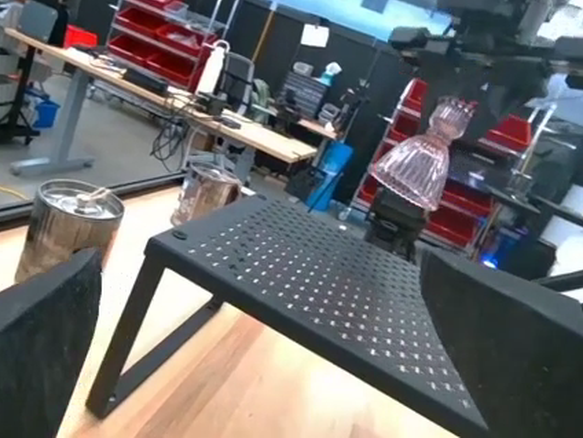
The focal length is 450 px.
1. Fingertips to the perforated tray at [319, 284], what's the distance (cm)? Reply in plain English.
Distance from the claw tips to the perforated tray is estimated at 18.3 cm.
